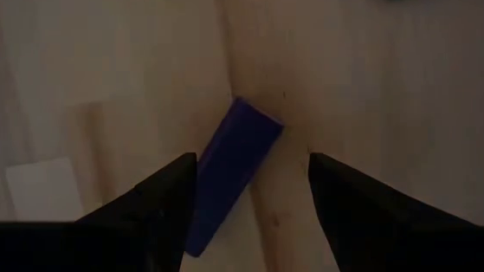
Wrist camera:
The separation between the fingertips and the dark purple block located at column 231, row 168 measures 24 mm.
